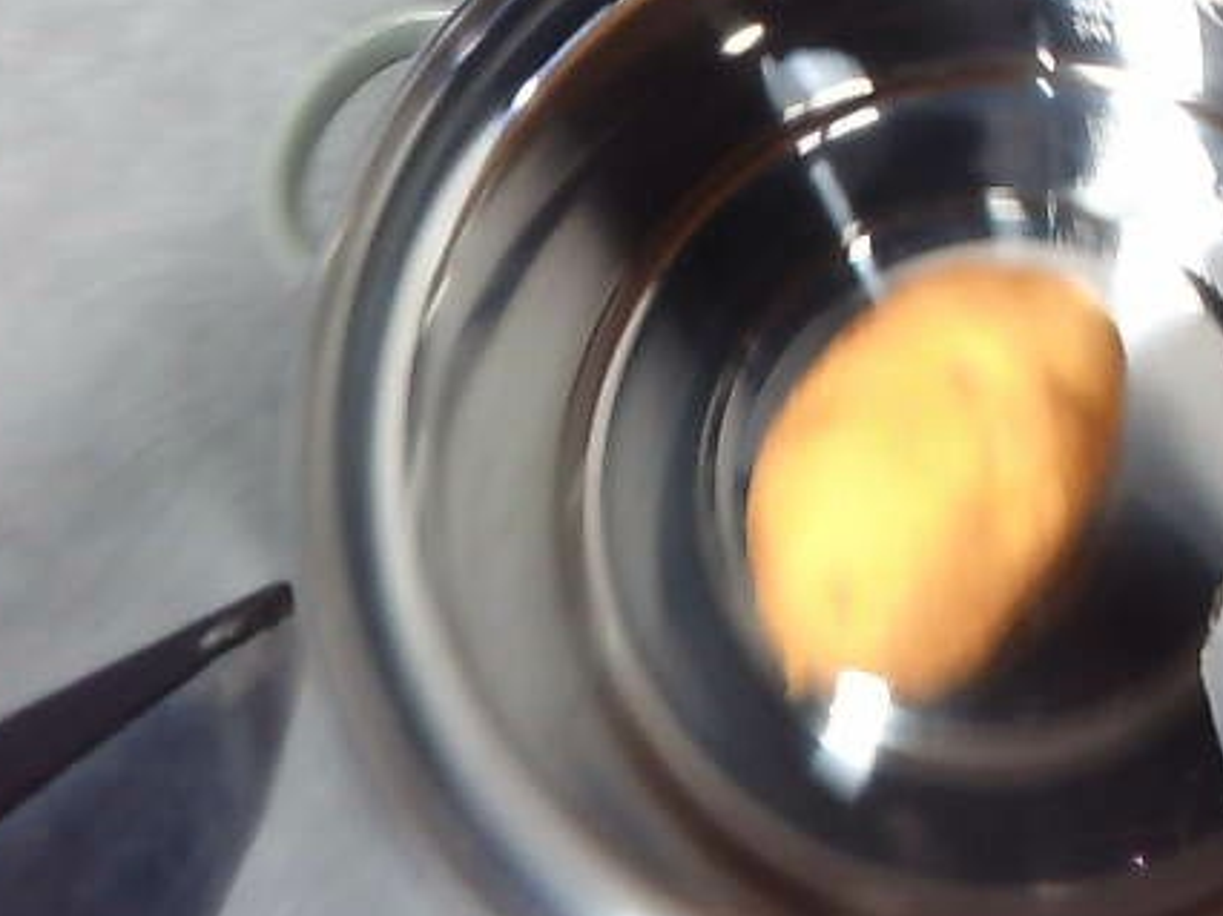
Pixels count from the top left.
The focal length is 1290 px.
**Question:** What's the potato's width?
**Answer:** 61 mm.

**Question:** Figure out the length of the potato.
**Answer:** 97 mm.

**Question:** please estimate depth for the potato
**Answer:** 234 mm.

